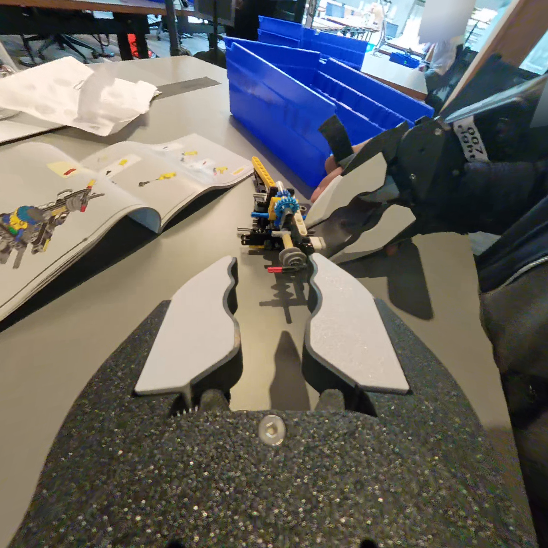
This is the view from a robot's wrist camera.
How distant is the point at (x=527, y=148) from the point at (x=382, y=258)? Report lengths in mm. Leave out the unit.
140
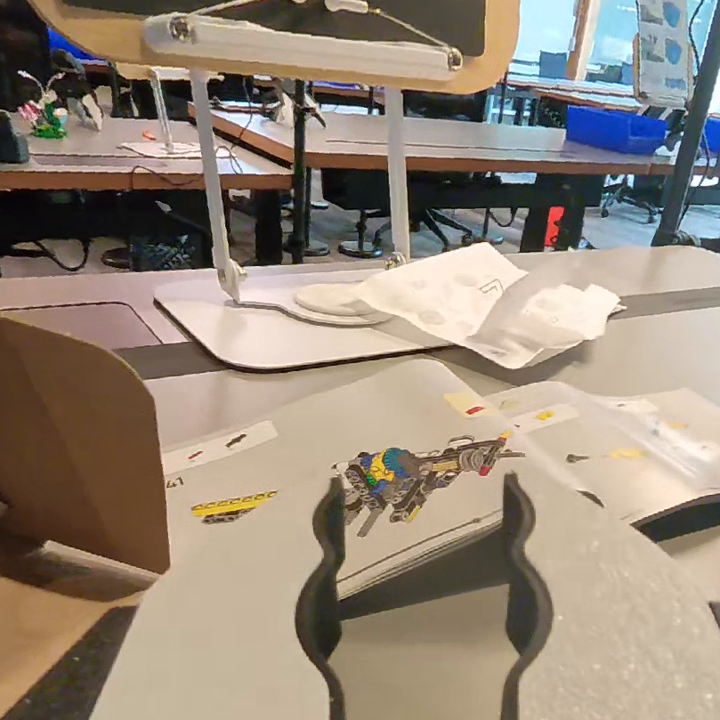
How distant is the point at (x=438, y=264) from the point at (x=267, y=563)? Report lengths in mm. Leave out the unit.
508
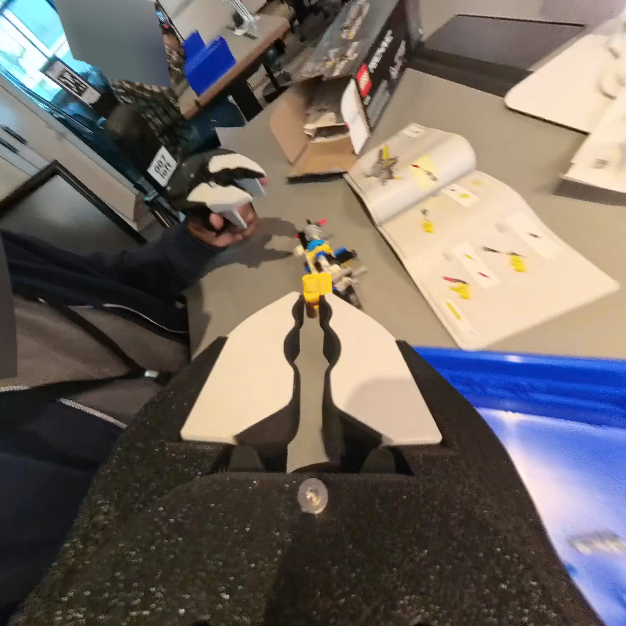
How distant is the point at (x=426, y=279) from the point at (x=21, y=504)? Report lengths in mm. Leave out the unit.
413
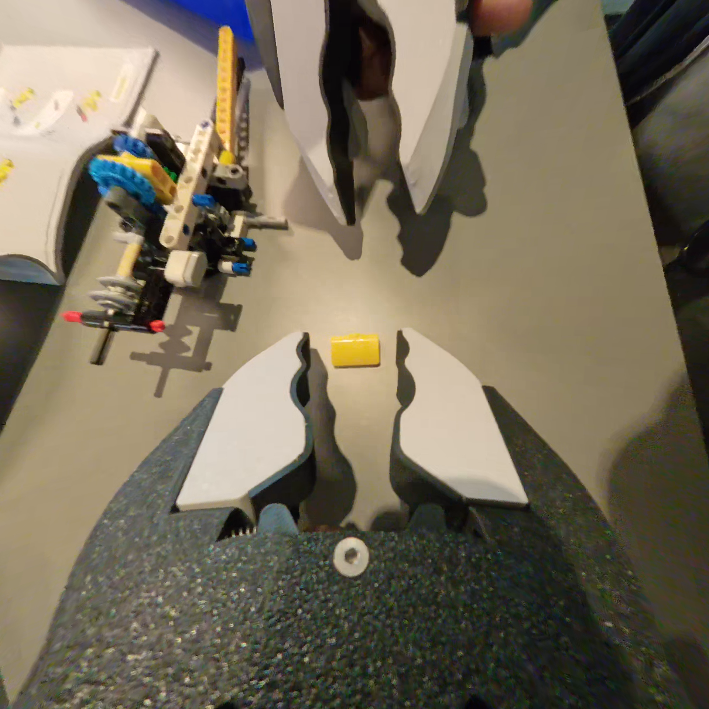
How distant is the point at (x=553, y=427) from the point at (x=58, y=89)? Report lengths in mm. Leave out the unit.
390
